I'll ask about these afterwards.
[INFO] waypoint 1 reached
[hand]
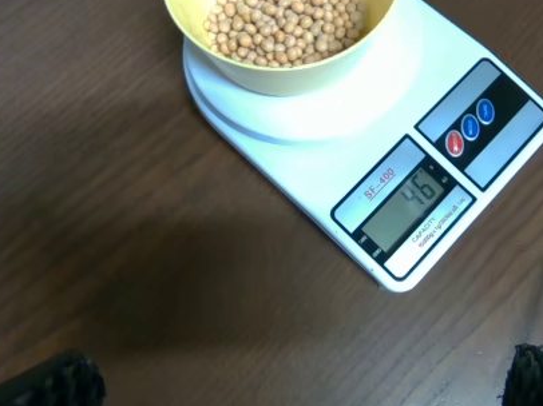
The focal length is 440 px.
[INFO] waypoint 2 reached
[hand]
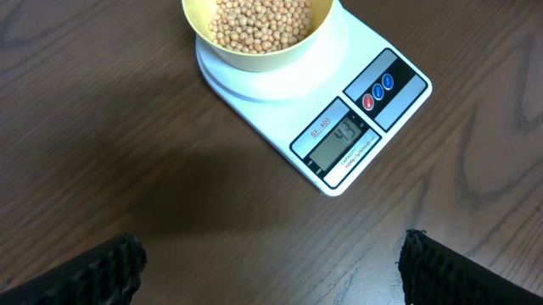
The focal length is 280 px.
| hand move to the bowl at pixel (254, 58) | left: 14 mm; up: 46 mm; forward: 137 mm |
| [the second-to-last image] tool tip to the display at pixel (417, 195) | 172 mm |
